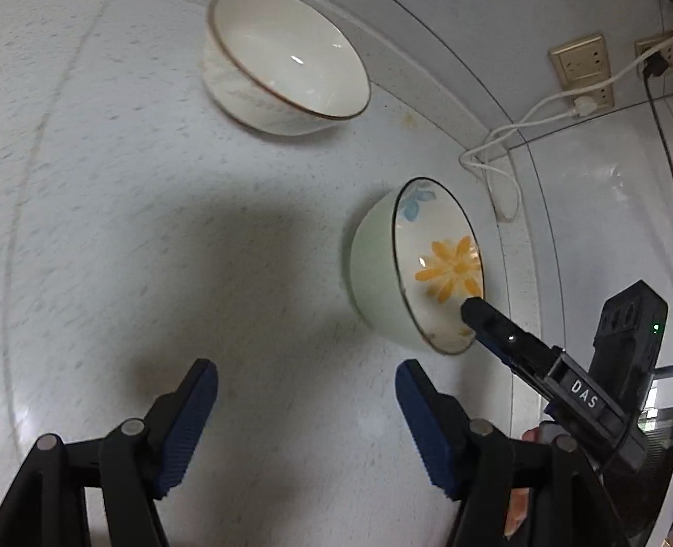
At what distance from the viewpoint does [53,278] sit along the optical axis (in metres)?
0.099

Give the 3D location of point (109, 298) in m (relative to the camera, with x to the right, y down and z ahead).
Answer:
(-0.101, 0.011, 0.117)

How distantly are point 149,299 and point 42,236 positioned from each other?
62 mm

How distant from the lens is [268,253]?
18.0 cm

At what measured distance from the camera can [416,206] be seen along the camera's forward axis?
21.3 cm

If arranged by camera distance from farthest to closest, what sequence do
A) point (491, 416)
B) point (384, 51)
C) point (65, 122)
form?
1. point (491, 416)
2. point (384, 51)
3. point (65, 122)

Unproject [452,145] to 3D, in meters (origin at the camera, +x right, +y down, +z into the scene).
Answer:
(0.167, -0.180, 0.406)

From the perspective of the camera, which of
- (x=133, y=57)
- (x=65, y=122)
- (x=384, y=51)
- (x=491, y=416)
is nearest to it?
(x=65, y=122)

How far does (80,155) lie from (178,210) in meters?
0.063

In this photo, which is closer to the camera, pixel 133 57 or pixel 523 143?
pixel 133 57

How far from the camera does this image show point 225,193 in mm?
168

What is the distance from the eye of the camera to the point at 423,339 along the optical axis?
0.166m

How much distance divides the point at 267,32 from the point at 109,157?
154 mm

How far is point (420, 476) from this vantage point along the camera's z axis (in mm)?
239

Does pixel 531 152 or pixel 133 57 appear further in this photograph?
pixel 531 152

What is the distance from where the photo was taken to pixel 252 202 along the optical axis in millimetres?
179

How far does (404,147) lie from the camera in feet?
1.013

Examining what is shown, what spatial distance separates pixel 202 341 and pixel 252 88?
5.03 inches

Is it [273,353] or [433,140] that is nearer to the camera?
[273,353]

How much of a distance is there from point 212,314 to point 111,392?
0.214 ft

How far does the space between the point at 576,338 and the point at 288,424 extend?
0.424 m

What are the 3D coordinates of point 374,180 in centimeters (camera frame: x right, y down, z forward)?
(3.2, -7.8, 26.1)

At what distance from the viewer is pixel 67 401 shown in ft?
0.306
